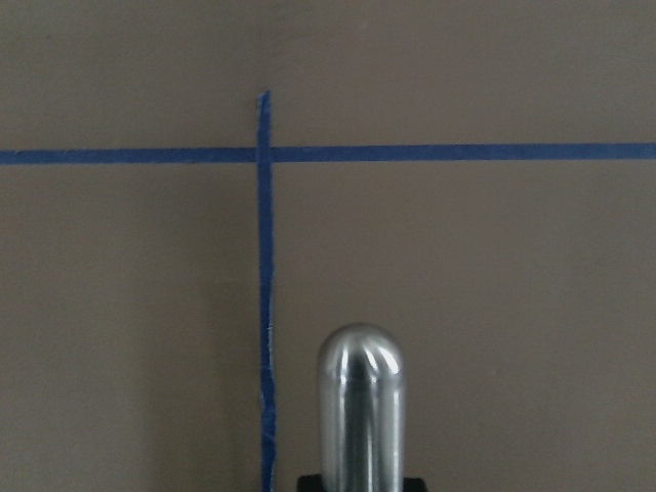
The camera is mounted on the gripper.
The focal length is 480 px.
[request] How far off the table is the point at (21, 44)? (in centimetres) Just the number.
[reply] 0.0
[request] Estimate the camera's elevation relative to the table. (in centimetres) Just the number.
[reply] 30.3
